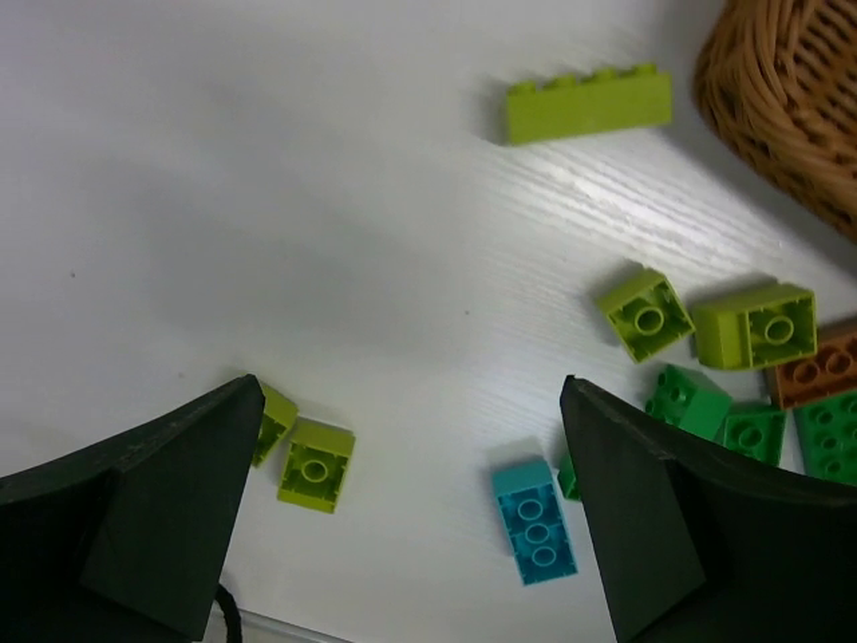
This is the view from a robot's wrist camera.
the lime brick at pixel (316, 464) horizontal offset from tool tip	Left by 5.4 cm.
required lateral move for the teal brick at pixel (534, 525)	Right.
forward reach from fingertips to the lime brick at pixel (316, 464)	3.8 cm.
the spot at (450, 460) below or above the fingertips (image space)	Below.
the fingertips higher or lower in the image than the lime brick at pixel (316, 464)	Higher.
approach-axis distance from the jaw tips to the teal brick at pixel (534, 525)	1.3 cm.
